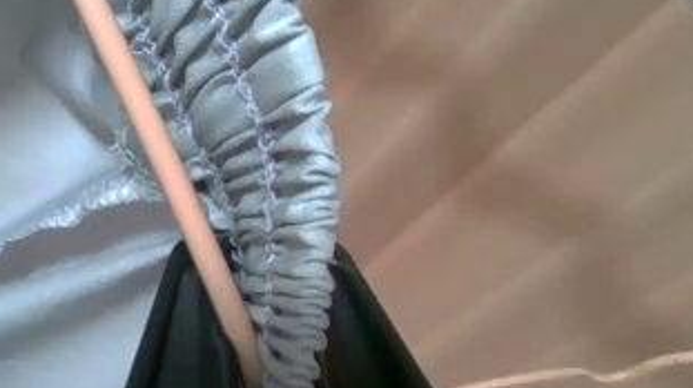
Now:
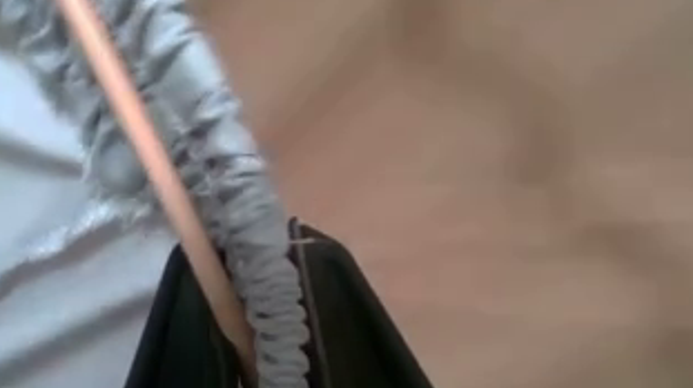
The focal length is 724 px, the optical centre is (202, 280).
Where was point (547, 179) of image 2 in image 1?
[597, 303]
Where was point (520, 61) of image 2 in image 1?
[561, 190]
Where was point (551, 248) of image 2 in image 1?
[606, 372]
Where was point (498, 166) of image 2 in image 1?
[545, 290]
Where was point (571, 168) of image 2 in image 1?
[621, 293]
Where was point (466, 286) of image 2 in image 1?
out of view
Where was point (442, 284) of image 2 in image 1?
out of view
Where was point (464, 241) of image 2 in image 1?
[515, 365]
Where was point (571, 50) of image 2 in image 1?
[612, 179]
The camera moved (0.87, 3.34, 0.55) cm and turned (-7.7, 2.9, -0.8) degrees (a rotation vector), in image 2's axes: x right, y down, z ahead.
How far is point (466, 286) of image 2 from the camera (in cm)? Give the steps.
Same point in image 1: out of view, so can't triangulate
Depth by eye: about 85.2 cm
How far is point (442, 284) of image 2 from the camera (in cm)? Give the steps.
Same point in image 1: out of view, so can't triangulate
Depth by eye: about 86.7 cm
